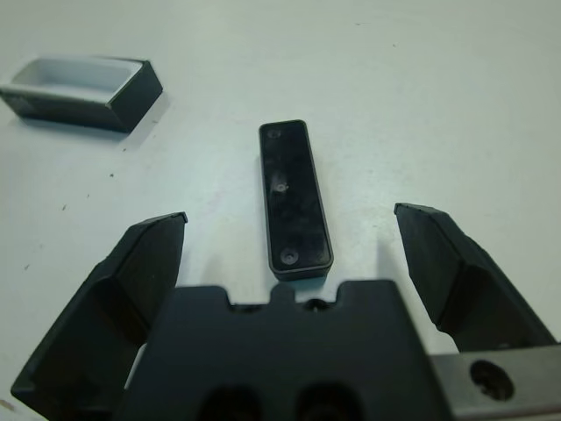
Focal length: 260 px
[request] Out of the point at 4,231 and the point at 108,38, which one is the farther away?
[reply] point at 108,38
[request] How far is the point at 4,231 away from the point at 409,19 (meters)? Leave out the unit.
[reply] 0.335
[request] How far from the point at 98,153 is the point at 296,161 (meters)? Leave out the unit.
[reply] 0.134
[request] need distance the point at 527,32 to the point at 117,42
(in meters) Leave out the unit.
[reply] 0.363
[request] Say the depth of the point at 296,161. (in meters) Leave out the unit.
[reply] 0.134
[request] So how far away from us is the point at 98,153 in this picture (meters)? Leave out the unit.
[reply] 0.169
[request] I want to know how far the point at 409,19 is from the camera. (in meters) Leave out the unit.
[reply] 0.224
